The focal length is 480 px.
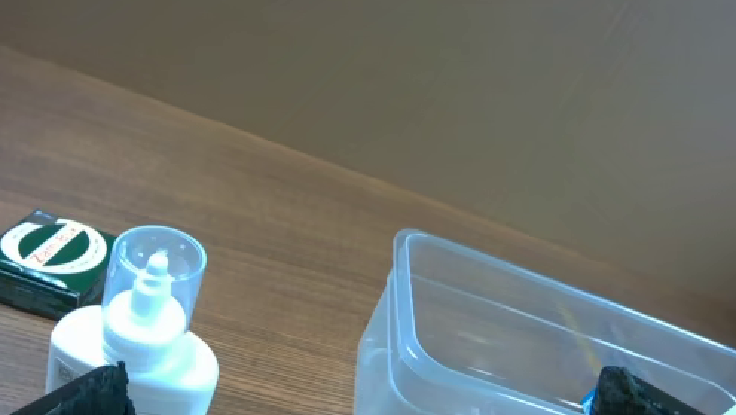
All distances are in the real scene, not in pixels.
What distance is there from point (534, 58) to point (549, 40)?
0.078 feet

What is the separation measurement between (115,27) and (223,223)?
285mm

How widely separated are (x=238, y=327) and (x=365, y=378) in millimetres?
93

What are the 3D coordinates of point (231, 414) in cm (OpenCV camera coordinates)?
(-7.8, 11.8, 26.9)

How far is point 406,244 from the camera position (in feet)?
1.028

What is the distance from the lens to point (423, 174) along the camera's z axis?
2.064 feet

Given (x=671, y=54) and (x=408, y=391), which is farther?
(x=671, y=54)

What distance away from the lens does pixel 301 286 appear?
0.389m

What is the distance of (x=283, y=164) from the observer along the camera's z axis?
0.563m

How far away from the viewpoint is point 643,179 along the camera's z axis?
63.7cm

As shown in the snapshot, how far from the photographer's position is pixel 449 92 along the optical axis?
22.65 inches

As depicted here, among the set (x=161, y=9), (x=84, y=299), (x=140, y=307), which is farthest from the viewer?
(x=161, y=9)

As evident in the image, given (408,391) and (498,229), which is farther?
(498,229)

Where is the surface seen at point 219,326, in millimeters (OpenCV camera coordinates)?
(-100, 80, 321)

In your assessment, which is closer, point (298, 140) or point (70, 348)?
point (70, 348)

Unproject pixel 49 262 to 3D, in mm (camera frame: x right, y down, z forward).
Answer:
(-186, 32, 278)

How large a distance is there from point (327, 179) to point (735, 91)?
49.9cm

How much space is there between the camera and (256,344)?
31.9 cm

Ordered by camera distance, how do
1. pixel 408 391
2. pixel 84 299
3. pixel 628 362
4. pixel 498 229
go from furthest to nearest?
1. pixel 498 229
2. pixel 628 362
3. pixel 84 299
4. pixel 408 391

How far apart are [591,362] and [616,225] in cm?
35.6

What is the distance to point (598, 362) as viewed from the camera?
1.232 feet

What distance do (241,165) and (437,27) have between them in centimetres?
26.3

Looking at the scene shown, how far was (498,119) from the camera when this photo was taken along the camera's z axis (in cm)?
59.2
